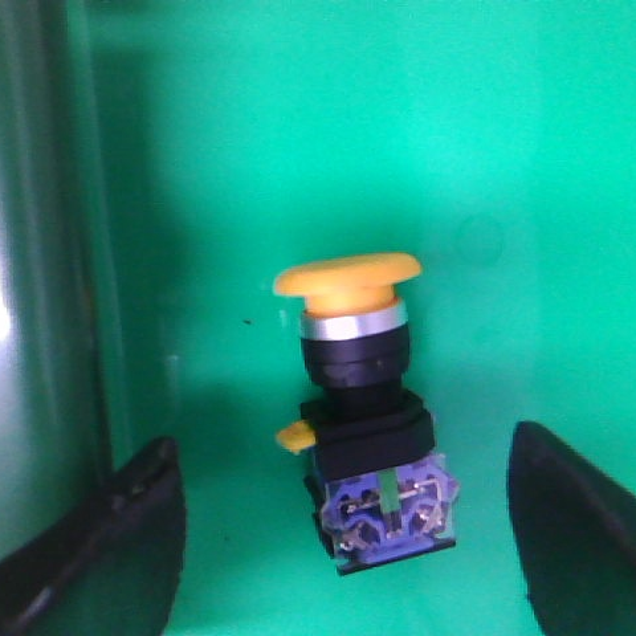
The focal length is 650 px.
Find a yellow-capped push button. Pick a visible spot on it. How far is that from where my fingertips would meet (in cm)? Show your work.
Where the fingertips would meet: at (353, 480), depth ≈ 11.7 cm
Yellow-capped push button: at (351, 285), depth ≈ 13.6 cm
Ahead = object depth − fingertip depth = 13.6 − 11.7 = 1.9 cm
Right of the fingertips ≈ 0.0 cm
Down from the fingertips ≈ -3.6 cm
Straight-line distance = √(ahead² + right² + down²) = √(1.9² + 0.0² + (-3.6)²) = 4.1 cm
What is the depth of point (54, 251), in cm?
11.5
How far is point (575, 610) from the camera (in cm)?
9.2
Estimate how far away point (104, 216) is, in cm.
14.6
